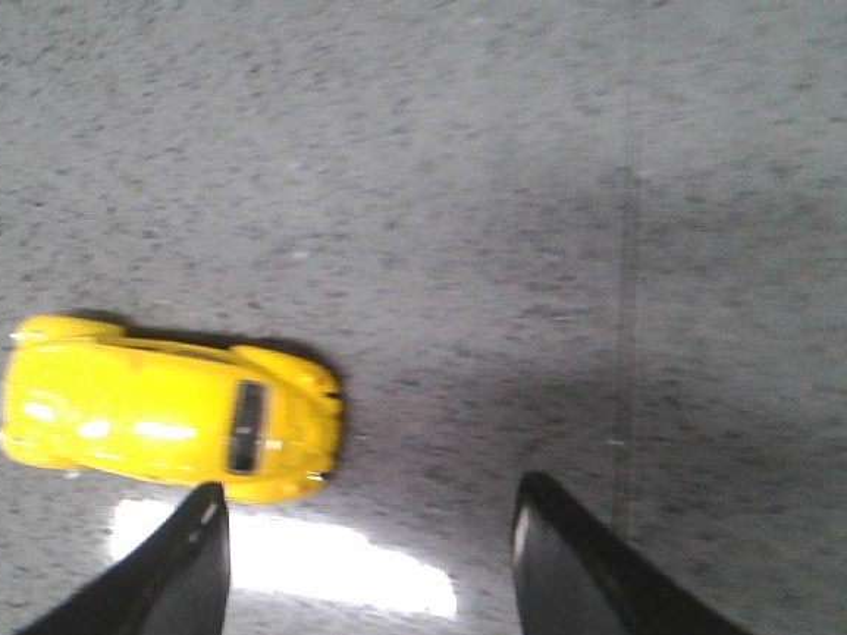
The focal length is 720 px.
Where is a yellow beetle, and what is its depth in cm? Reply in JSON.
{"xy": [245, 417], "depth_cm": 20.5}
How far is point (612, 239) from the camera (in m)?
0.229
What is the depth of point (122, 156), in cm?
25.3
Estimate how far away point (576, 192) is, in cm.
23.2
